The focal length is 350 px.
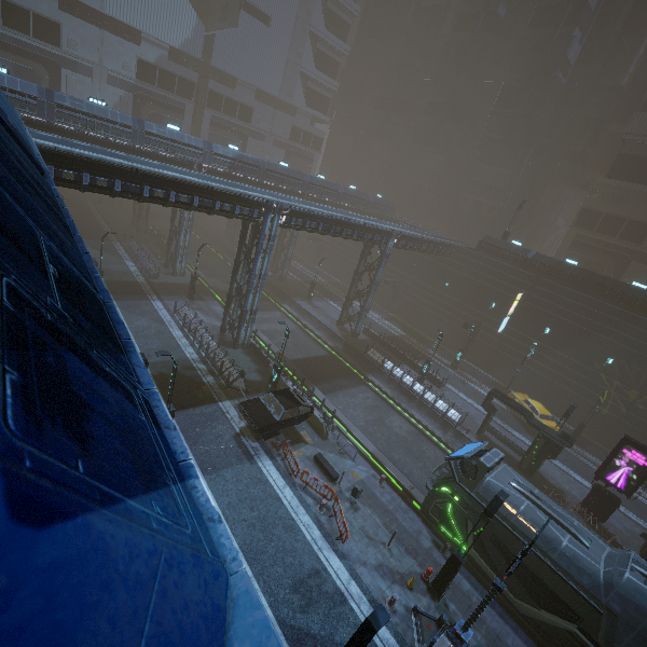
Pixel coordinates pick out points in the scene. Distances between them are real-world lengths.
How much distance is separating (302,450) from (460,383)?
21162mm

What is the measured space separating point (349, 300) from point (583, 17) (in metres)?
46.1

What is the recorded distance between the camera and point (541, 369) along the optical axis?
1387 inches

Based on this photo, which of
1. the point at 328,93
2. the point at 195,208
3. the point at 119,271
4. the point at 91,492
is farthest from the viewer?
the point at 328,93

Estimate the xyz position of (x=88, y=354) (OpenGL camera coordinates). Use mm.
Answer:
(-810, -105, -1217)

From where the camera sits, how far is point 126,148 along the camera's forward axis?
96.2 feet

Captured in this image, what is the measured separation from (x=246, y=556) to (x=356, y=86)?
78369 millimetres

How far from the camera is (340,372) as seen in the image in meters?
31.8

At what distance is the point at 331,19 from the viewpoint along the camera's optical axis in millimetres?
58753

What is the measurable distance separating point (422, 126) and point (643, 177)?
103ft

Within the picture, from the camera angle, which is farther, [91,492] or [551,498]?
[551,498]

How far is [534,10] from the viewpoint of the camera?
47.1m

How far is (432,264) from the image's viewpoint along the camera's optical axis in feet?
144

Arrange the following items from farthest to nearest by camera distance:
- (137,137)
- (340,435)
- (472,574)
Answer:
(137,137)
(340,435)
(472,574)

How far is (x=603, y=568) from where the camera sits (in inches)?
518

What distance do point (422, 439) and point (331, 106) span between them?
224 feet

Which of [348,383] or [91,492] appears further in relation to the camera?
[348,383]

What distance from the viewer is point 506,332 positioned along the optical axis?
124ft

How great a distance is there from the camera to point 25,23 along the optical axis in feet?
128

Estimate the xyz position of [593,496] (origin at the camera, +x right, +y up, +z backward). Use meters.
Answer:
(17.17, -10.97, -21.71)

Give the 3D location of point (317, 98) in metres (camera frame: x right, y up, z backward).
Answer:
(-1.02, 42.26, -64.05)

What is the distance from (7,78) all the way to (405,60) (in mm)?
62690

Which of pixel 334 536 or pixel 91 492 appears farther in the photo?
pixel 334 536
